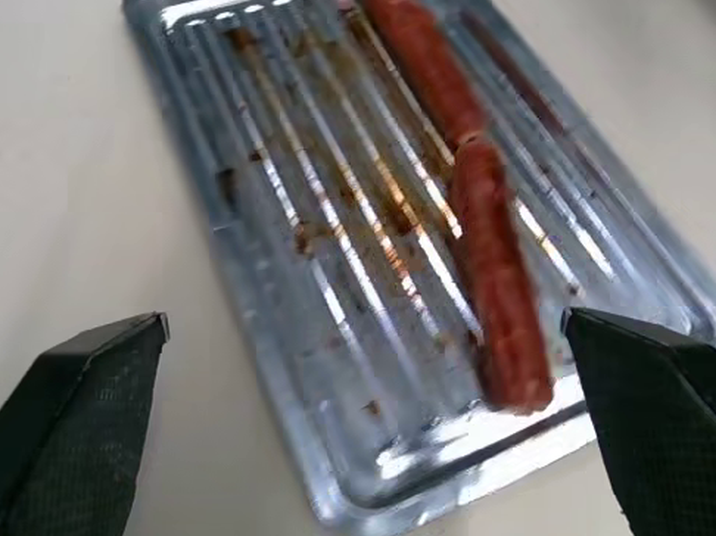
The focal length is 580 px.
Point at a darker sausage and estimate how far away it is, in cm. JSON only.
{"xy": [497, 268], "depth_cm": 17.3}
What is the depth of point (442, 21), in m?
0.237
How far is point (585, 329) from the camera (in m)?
0.096
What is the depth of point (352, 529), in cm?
15.4
